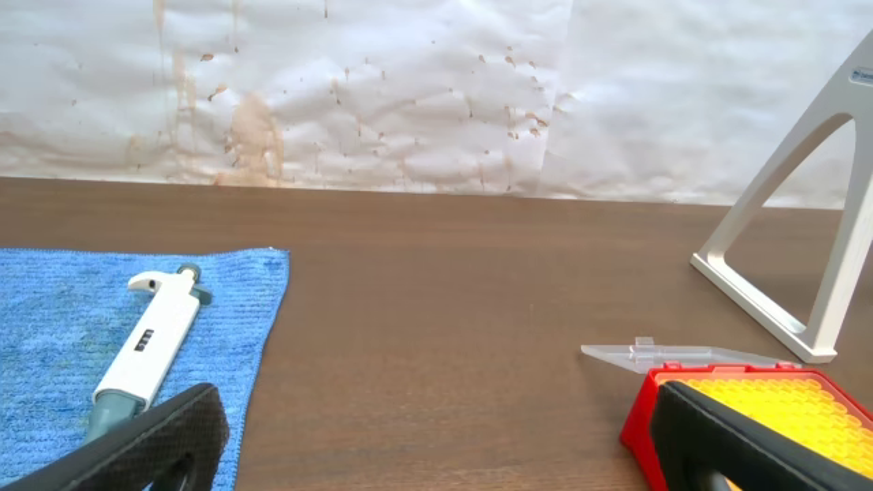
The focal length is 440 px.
How far in front of the tool tip does the cloth at (71,311) sit along the tool axis, ignoring sideways offset? Tell me briefly.
=> About 19.6 cm along the axis.
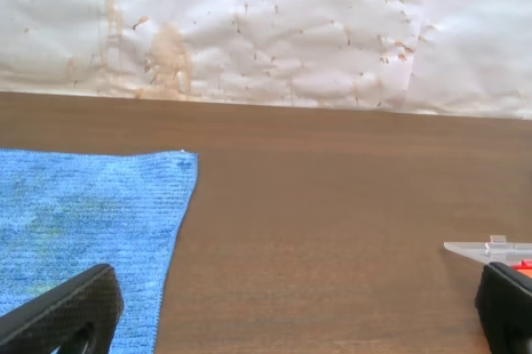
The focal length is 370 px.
How far in front of the tool tip does the cloth at (41,215) sit along the tool axis, ignoring sideways offset? Tell me briefly.
=> About 19.2 cm along the axis.
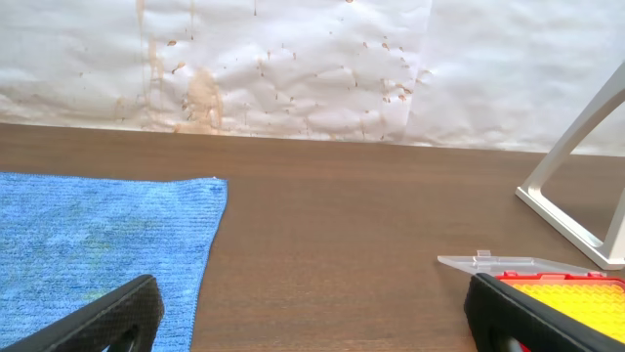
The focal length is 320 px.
How far in front of the tool tip does the cloth at (94,233) sit along the tool axis, ignoring sideways offset? Tell me briefly.
=> About 19.1 cm along the axis.
